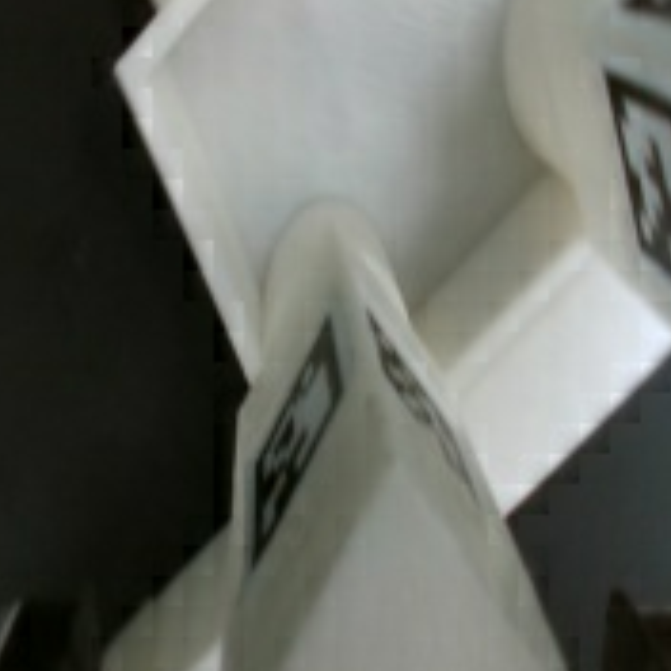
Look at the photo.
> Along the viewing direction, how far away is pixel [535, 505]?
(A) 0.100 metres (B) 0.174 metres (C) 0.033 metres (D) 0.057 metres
(B) 0.174 metres
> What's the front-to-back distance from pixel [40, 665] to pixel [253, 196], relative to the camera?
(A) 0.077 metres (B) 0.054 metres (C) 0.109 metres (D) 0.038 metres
(A) 0.077 metres
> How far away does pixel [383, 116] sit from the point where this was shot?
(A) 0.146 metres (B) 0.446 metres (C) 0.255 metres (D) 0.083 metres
(A) 0.146 metres
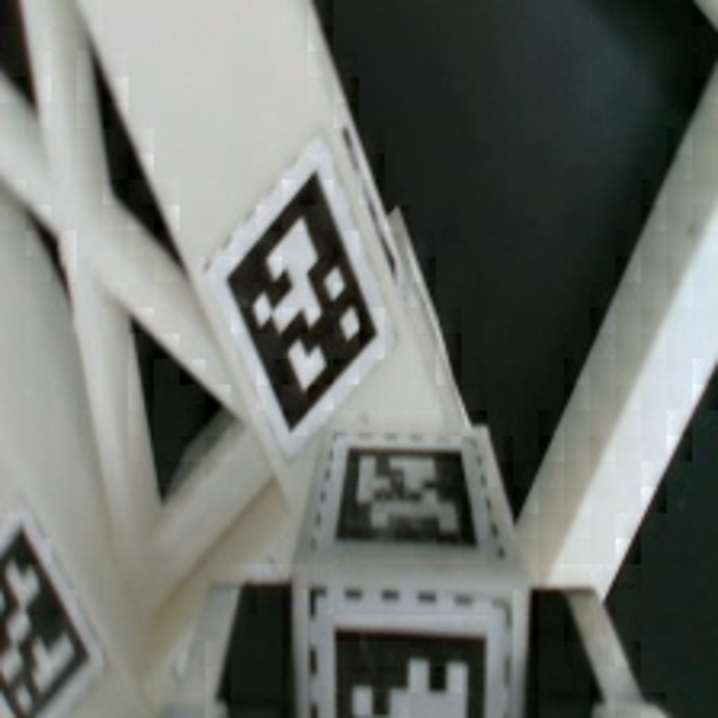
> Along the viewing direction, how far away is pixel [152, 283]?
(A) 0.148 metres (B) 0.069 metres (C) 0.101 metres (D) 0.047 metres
(C) 0.101 metres
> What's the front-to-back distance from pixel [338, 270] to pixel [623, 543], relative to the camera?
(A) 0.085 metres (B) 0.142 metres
(A) 0.085 metres
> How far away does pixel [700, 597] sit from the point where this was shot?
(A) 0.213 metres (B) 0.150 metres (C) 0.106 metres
(A) 0.213 metres
